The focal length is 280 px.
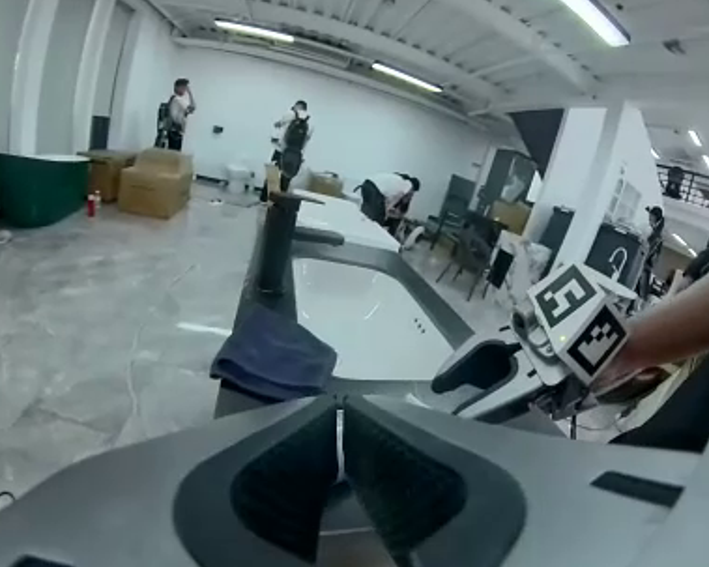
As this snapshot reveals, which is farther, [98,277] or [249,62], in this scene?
[249,62]

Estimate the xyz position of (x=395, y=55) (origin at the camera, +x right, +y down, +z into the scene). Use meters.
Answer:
(0.643, -3.232, 3.300)

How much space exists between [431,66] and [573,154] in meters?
2.32

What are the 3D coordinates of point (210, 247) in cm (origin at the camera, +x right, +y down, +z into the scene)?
(-129.0, -30.8, 233.0)

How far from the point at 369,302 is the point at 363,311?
0.169 ft

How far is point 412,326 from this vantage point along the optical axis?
1.884ft

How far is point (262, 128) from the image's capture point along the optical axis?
14.358 feet

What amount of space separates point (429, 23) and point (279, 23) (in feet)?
7.28

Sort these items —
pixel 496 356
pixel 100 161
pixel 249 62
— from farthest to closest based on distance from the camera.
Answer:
pixel 249 62, pixel 100 161, pixel 496 356

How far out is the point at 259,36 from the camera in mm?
3589

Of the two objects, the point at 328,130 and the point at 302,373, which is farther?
the point at 328,130

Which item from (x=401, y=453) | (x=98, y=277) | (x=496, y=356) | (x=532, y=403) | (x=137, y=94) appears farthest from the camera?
(x=137, y=94)

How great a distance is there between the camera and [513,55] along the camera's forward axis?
251.3 centimetres

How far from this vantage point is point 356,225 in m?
2.18

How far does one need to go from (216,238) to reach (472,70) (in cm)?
421.4

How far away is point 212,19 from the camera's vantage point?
3.03m

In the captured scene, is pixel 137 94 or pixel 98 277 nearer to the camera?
pixel 98 277

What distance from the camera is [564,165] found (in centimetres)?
302.6

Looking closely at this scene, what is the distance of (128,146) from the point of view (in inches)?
128.64

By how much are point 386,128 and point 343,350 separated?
5014 millimetres

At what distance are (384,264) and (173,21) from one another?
5.45 m

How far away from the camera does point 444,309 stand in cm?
67.6

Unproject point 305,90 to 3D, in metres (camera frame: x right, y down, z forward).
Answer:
(-0.799, -3.313, 4.173)
